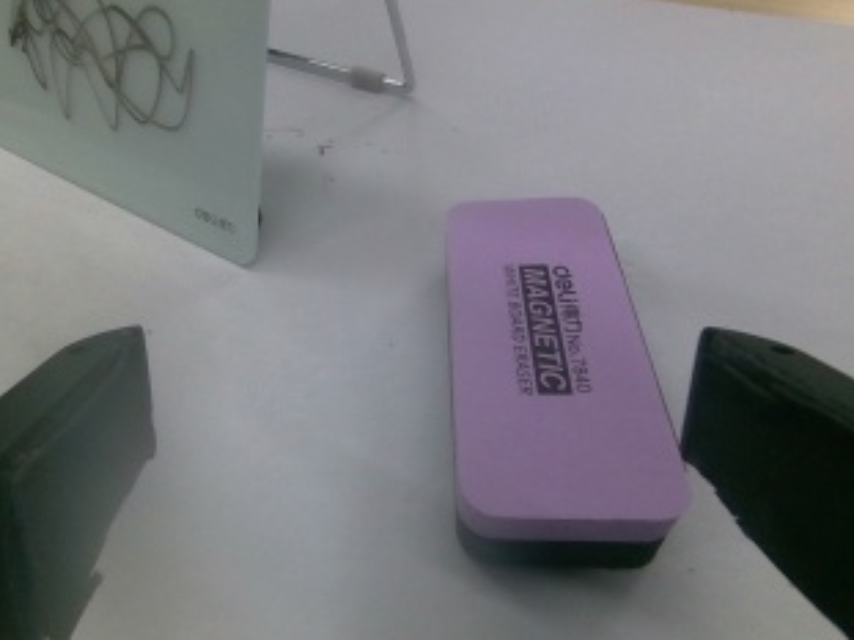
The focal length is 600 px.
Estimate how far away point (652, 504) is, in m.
0.127
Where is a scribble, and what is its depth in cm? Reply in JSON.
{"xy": [78, 34], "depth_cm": 24.0}
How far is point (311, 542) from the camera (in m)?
0.157
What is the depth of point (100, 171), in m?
0.263
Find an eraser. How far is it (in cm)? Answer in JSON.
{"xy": [569, 468], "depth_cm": 13.4}
